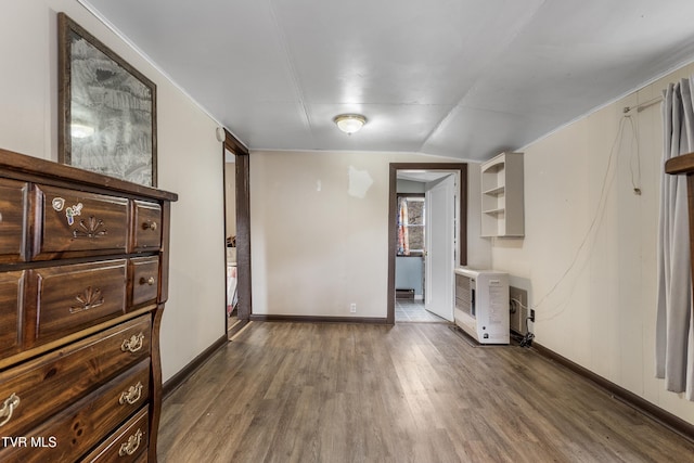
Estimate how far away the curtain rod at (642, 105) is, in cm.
201.6
